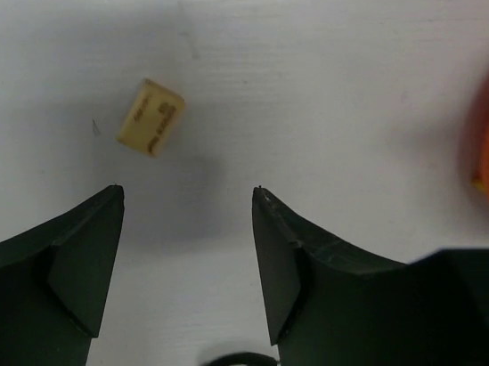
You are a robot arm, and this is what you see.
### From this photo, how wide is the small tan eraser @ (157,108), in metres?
0.021

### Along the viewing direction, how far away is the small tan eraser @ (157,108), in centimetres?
16.5

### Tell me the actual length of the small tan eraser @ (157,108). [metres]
0.033

